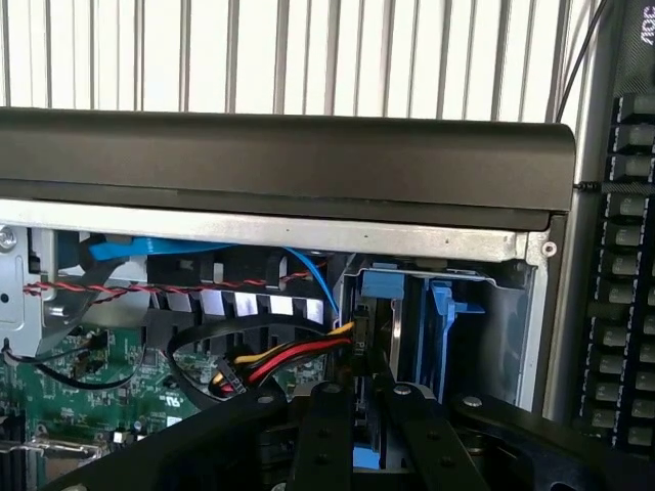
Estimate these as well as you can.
Looking at pixel (619,391) and pixel (559,456), what sits nearer the lens is pixel (559,456).
Looking at pixel (307,438) and pixel (564,314), what sits nearer the lens is pixel (307,438).
Looking at pixel (450,221) and pixel (599,150), what sits nearer the lens is pixel (450,221).
